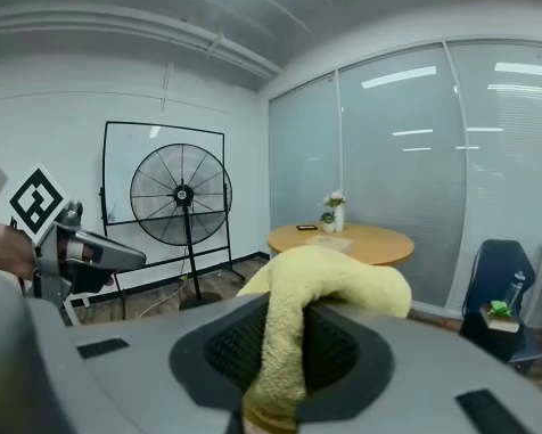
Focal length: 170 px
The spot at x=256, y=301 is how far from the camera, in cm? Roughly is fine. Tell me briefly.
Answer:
The spot at x=256, y=301 appears at a camera distance of 10 centimeters.
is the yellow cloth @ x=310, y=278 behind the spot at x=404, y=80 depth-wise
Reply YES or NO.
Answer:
NO
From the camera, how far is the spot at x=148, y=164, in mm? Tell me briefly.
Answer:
The distance between the lens and the spot at x=148, y=164 is 1119 millimeters.
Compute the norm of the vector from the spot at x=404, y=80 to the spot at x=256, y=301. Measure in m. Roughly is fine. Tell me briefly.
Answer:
The real-world distance between the spot at x=404, y=80 and the spot at x=256, y=301 is approximately 1.89 meters.
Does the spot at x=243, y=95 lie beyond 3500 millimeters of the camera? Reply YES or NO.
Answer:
NO
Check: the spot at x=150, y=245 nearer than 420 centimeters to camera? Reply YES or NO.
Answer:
YES
